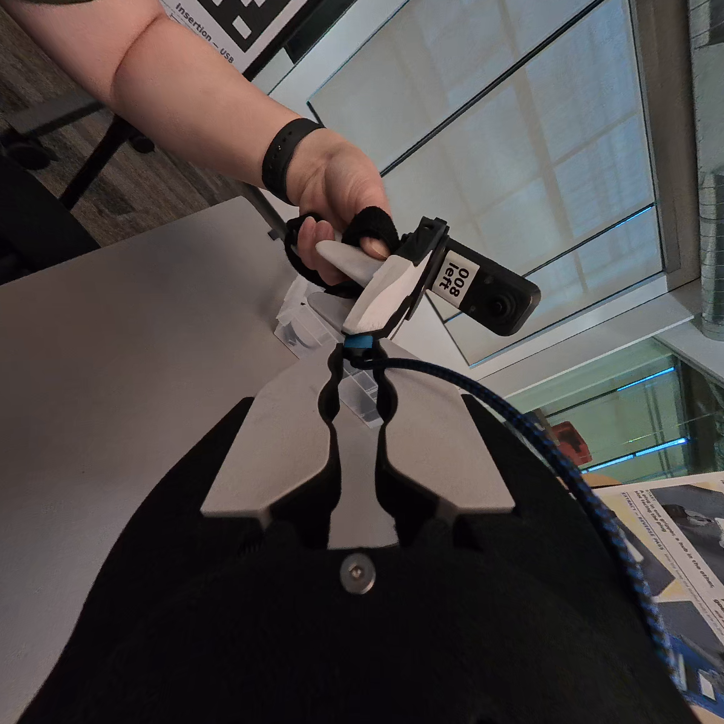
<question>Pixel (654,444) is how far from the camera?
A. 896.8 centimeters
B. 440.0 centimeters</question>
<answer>B</answer>
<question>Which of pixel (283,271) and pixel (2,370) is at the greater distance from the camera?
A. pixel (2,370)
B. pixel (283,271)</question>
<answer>B</answer>
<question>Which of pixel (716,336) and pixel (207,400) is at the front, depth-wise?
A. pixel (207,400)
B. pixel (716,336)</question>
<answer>A</answer>
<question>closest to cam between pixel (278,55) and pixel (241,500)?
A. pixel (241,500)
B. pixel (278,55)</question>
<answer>A</answer>
